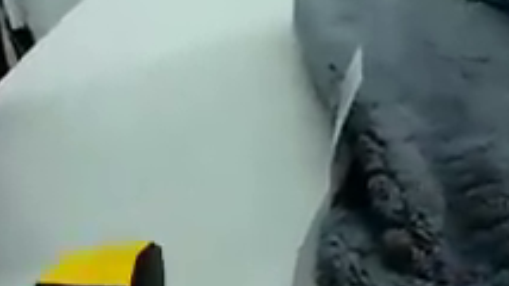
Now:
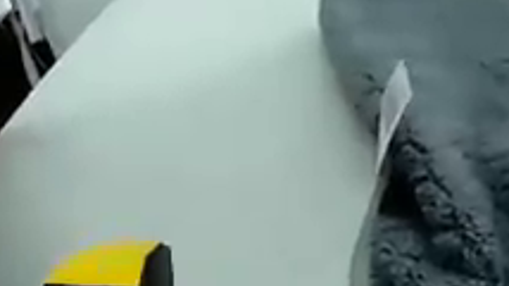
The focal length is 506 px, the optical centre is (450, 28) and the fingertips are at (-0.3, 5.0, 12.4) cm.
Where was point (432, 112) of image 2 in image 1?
[393, 105]
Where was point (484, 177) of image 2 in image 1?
[440, 176]
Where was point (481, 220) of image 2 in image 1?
[434, 219]
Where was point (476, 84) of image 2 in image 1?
[442, 82]
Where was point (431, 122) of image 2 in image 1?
[391, 115]
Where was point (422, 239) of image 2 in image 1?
[371, 234]
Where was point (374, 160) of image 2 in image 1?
[329, 149]
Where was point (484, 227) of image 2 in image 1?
[435, 226]
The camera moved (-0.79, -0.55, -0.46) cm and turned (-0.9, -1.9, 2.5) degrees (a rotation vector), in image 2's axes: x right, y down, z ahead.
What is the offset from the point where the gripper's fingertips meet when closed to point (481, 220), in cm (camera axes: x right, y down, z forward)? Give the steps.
Same point in image 1: (434, 219)
Lens distortion: too large to triangulate
Depth by eye ~ 14.7 cm
Right of the camera ~ 0.9 cm
Down from the camera ~ 5.9 cm
From the fingertips = (right, down, depth) - fingertips = (0.9, 5.9, 14.7) - (-0.3, 5.0, 12.4) = (1.2, 0.9, 2.3) cm
Would closing now pinch that exact spot? no
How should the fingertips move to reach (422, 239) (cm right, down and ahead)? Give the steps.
Same point in image 1: (371, 234)
Lens distortion: too large to triangulate
Depth by eye ~ 14.7 cm
Right of the camera ~ -0.9 cm
Down from the camera ~ 6.5 cm
From the fingertips = (right, down, depth) - fingertips = (-0.9, 6.5, 14.7) - (-0.3, 5.0, 12.4) = (-0.6, 1.5, 2.3) cm
Would closing now pinch that exact spot? no
